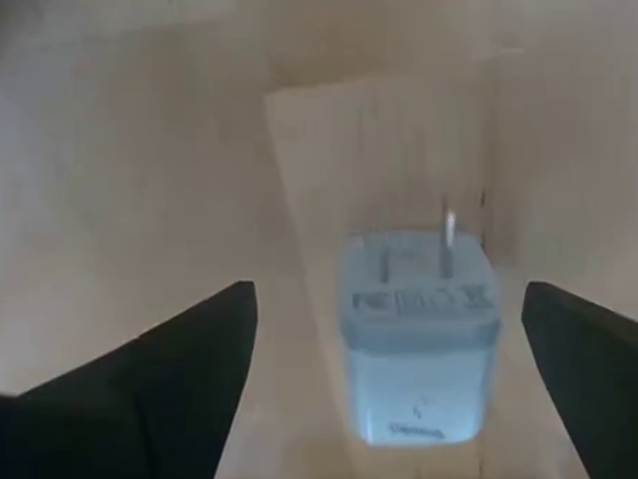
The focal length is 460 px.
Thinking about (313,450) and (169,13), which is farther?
(313,450)

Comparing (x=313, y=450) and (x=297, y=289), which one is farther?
(x=313, y=450)

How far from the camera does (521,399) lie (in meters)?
0.16

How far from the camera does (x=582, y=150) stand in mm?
110

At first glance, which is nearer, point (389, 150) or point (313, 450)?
point (389, 150)

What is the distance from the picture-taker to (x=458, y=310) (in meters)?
0.10

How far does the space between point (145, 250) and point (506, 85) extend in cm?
10.5

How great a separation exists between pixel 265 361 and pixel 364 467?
69mm

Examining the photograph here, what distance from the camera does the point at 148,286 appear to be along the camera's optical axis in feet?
0.46

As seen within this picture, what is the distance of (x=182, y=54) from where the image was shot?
10.4cm

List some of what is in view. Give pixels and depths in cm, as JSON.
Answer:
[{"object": "white cube", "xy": [417, 354], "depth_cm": 9.8}]

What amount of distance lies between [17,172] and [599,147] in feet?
0.49

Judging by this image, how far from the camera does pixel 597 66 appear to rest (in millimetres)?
99

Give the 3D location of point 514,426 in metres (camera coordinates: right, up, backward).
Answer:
(0.074, -0.070, -0.167)

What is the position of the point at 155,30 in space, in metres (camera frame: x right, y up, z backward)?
(-0.036, 0.046, -0.102)

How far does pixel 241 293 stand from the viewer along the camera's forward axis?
3.98 inches

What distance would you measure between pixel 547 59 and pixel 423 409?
0.08 metres

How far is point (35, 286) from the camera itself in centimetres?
14.3
